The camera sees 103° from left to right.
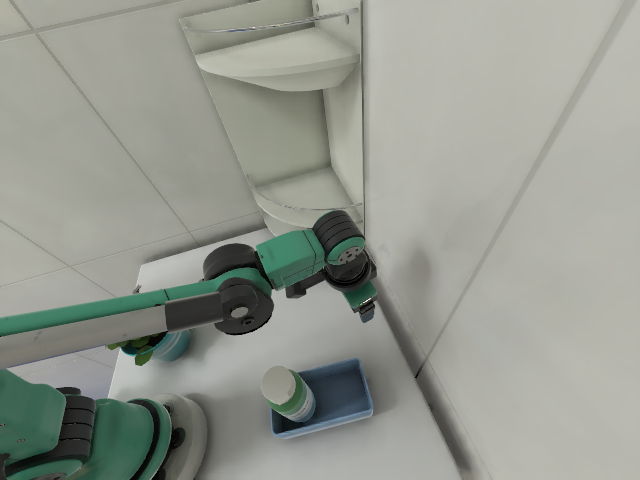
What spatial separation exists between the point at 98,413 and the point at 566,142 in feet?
1.59

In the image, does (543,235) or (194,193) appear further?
(194,193)

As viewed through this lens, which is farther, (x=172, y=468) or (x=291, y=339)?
(x=291, y=339)

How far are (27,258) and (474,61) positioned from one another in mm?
947

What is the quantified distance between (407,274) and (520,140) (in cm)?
26.3

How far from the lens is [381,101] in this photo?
305 mm

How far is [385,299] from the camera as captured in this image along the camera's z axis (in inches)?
21.98

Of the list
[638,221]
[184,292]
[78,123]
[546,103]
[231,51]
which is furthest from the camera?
[78,123]

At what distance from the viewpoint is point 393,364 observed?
0.45m

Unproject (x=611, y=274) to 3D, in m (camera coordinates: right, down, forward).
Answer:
(0.143, 0.017, 0.126)

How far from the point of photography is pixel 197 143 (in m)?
0.54

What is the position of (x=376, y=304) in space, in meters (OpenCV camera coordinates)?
(0.117, 0.133, 0.529)

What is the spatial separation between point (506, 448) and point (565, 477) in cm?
7.6

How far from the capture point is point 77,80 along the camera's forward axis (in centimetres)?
42.3

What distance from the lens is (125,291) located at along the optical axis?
0.79 m

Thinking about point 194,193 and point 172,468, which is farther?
point 194,193

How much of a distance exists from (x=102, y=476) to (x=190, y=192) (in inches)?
20.00

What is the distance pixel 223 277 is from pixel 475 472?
0.45 metres

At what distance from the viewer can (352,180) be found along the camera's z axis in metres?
0.51

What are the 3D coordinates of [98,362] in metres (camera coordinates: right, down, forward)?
(-0.890, 0.492, 1.030)

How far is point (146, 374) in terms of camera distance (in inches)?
19.72

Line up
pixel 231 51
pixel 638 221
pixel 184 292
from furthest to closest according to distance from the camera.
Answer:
pixel 231 51 > pixel 184 292 > pixel 638 221

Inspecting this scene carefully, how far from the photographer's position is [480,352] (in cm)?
25.8
